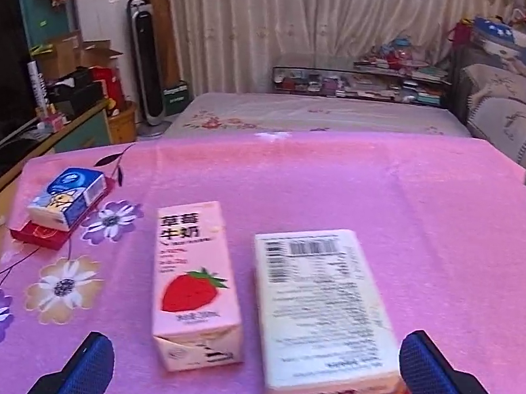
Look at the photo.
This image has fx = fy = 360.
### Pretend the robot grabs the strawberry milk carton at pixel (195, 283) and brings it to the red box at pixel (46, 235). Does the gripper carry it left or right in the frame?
Left.

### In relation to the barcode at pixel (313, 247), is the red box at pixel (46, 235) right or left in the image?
Left.

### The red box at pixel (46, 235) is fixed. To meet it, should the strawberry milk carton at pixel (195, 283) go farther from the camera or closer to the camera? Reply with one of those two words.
Farther.

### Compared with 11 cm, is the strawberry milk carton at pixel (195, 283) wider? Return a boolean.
False

